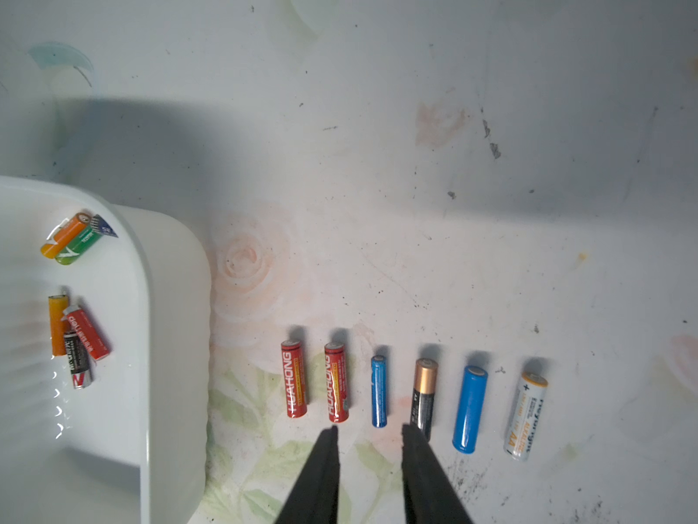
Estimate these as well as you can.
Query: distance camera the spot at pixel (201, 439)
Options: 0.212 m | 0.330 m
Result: 0.212 m
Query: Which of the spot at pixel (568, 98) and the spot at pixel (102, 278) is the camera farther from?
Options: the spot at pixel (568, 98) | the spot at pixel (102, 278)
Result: the spot at pixel (102, 278)
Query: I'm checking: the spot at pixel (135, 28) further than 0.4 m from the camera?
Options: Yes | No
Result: No
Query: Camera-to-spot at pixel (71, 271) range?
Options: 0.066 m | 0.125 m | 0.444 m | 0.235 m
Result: 0.235 m
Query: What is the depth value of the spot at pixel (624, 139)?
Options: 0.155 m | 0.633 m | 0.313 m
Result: 0.155 m
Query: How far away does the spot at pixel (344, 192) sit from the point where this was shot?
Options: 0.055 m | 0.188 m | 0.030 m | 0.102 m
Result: 0.188 m
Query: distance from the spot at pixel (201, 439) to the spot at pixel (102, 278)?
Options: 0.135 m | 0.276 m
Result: 0.135 m
